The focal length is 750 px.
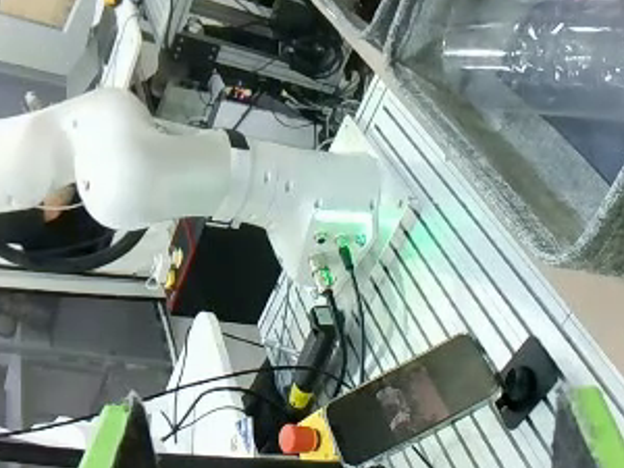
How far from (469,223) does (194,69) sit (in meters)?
1.75

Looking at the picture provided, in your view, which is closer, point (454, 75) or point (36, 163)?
point (454, 75)

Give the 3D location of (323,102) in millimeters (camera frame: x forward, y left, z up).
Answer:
(2515, -38, 440)

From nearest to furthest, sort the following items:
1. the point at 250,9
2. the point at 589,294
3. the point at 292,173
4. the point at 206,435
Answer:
the point at 589,294 → the point at 292,173 → the point at 206,435 → the point at 250,9

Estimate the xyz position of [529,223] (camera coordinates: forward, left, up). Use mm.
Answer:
(436, -129, 6)

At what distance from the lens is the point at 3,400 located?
10.885 feet

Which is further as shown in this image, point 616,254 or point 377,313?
point 377,313

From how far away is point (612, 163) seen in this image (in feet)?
1.57

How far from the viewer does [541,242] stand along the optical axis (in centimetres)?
41.6

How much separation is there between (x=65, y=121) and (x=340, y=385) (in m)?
0.50

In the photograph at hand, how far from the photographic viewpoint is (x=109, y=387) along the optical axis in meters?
3.63

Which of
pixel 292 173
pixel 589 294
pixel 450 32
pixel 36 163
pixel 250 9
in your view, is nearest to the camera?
pixel 589 294

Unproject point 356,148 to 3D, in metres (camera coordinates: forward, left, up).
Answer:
(1.072, -0.064, 0.122)

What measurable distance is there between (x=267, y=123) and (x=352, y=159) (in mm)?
1620

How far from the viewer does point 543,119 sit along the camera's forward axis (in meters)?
0.55

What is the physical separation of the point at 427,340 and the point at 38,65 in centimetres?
534.0

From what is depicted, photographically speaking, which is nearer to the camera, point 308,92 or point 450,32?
point 450,32

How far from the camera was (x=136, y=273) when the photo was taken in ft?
12.71

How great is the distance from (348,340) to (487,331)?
28.0 cm

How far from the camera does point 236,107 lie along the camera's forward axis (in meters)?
2.58

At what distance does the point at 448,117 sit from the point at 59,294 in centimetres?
356.2

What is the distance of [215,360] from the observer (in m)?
1.18

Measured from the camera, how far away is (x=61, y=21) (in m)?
3.12
